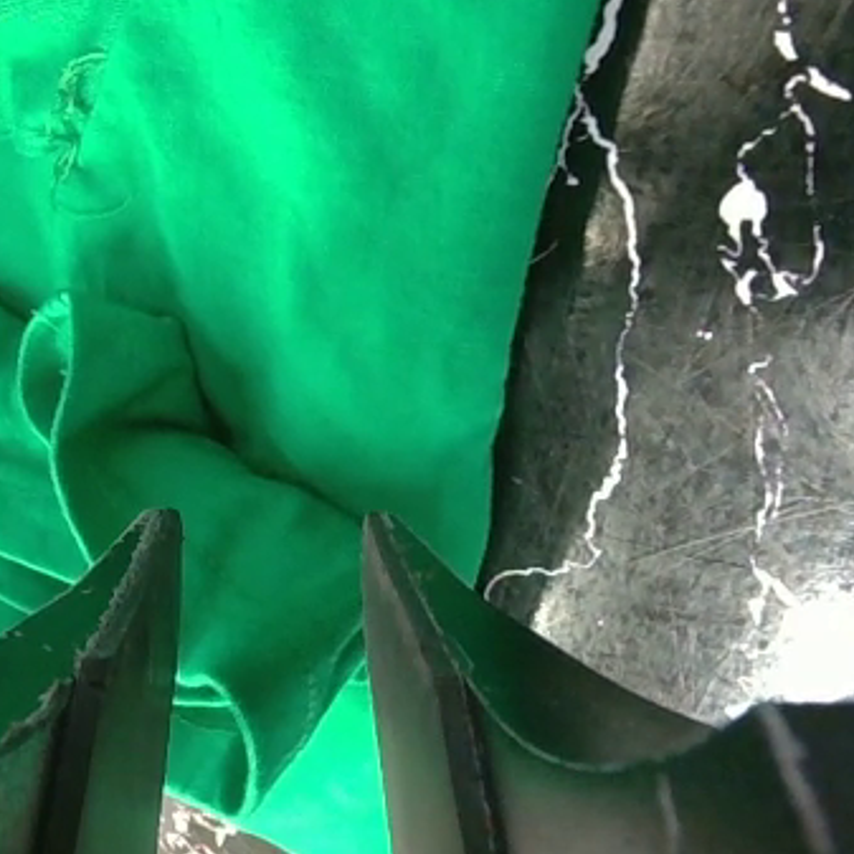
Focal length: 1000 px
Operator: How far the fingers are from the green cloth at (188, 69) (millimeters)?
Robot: About 73 mm.
